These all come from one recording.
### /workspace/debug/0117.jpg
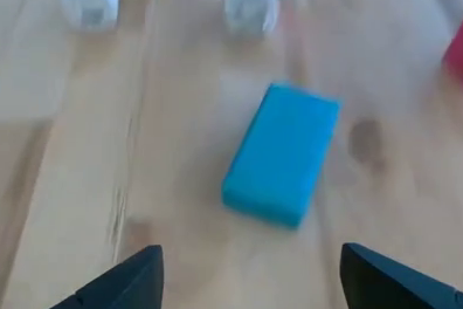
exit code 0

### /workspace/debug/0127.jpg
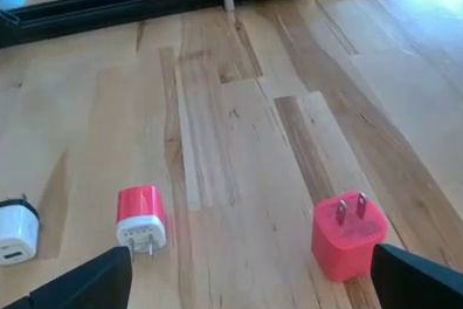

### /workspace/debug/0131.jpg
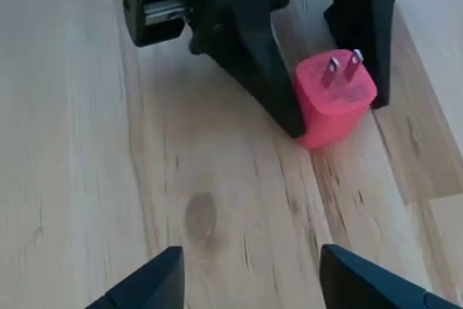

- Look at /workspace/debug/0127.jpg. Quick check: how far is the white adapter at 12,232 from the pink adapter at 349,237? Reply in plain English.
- Taking depth into account, the white adapter at 12,232 and the pink adapter at 349,237 are 8.3 inches apart.
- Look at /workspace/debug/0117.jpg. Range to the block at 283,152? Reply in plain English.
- From where the picture was taken, the block at 283,152 is about 6.2 inches away.
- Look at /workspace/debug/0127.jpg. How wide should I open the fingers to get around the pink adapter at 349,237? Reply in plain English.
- The pink adapter at 349,237 measures 1.6 inches across.
